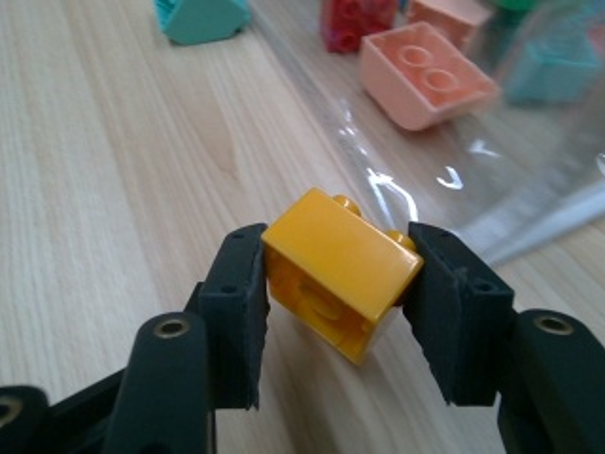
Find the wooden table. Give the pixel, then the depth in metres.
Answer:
[44,190], 0.150 metres

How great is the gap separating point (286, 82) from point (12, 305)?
0.136 m

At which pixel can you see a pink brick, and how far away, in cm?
(424, 84), 15.5 cm

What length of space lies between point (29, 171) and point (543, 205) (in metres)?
0.173

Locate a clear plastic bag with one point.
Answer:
(554, 203)

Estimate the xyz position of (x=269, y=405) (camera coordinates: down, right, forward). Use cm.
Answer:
(5.0, -0.9, 11.4)

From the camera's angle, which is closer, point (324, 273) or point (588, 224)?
point (324, 273)

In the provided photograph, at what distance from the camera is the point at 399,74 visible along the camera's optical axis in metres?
0.155

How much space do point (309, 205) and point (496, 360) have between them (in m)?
0.047

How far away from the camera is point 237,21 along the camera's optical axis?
196 millimetres

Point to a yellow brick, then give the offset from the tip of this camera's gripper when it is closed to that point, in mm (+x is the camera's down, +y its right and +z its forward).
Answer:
[337,279], offset (3, -2, -32)

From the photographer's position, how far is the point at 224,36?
200 mm

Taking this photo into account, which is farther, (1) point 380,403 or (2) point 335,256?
(1) point 380,403

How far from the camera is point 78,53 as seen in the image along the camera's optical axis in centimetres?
19.2

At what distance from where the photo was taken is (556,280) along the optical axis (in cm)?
13.8

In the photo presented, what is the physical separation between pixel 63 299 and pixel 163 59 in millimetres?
121

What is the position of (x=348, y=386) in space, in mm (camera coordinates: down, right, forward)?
(46, 13, 118)

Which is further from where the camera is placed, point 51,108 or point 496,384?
point 51,108

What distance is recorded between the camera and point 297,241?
8.5cm

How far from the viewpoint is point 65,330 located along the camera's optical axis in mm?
123

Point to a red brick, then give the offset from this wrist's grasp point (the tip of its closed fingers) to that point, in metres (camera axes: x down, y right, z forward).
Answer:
(358, 21), offset (-0.099, 0.016, 0.072)

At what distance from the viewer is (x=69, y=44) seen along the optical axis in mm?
196
